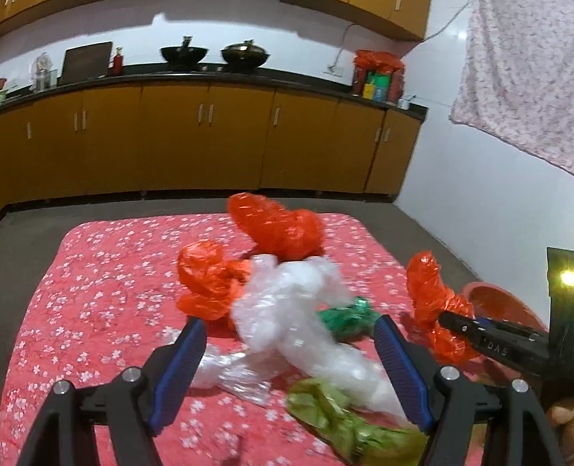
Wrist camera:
> farther from camera: pixel 218,139 or the yellow-green wrapper located at 354,430?
pixel 218,139
> Tell which is farther away: pixel 175,366 or pixel 185,190.
pixel 185,190
> Could you estimate how far pixel 116,64 is from the camera, in metres?
1.33
> Looking at this photo, what's the depth of pixel 381,234, in metres?
1.62
> Estimate the true distance between pixel 185,190 and the yellow-green wrapper located at 354,430. Give it in metres.
1.67
> Estimate the camera's range to pixel 506,180. Give it in metres.
1.16
> What's the z-distance of pixel 373,143 from the camera, in metres?
1.78
